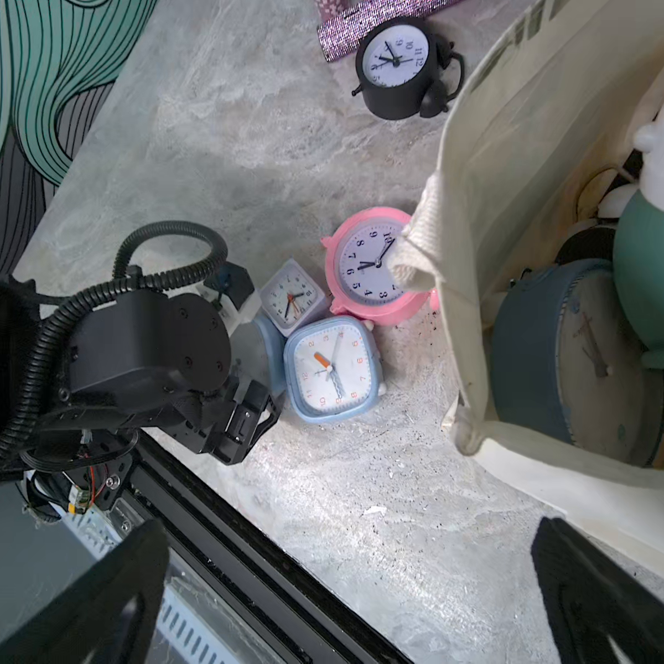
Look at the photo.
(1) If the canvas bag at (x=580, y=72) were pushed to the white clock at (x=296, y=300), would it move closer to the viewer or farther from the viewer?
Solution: Farther.
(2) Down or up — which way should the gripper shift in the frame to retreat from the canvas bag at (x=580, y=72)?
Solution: Down.
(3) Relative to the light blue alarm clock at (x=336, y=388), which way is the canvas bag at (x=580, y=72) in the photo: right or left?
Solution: Right.
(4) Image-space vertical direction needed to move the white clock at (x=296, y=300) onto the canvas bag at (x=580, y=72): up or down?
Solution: Up.
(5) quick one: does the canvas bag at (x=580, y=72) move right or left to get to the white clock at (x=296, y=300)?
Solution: Left.
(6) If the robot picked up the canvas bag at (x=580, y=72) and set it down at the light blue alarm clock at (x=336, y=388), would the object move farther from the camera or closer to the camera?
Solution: Farther.
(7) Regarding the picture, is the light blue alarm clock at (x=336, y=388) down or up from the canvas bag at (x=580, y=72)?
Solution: Down.
